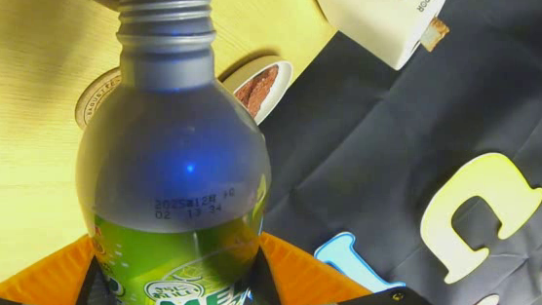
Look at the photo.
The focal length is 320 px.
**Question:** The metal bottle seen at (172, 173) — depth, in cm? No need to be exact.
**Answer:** 8 cm

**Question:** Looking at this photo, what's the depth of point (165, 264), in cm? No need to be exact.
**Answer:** 9 cm

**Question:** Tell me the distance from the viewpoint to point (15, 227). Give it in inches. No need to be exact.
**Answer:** 15 in

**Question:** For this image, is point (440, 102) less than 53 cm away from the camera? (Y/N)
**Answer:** N

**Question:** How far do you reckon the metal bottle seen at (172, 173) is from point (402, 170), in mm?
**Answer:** 690 mm

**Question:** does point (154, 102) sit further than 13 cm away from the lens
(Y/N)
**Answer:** N

